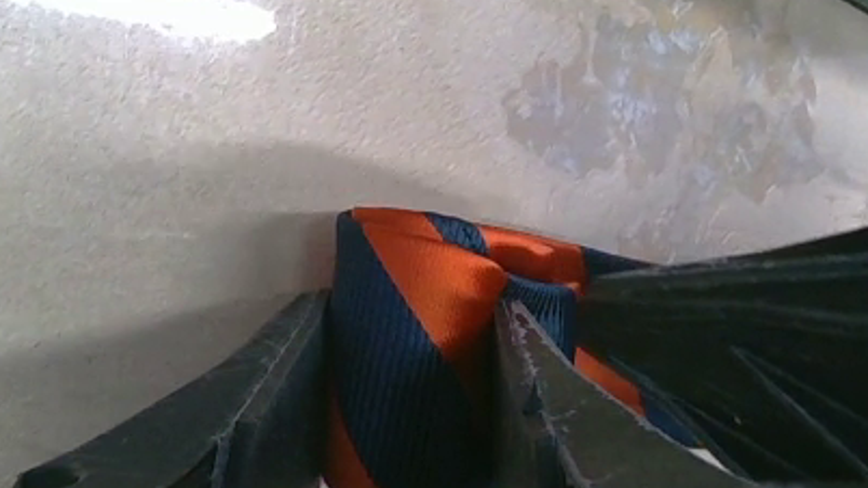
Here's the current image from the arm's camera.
Q1. sideways move needed to align with the orange-red navy-striped fabric necktie near (422, 281) in m?
A1. Right: 0.003 m

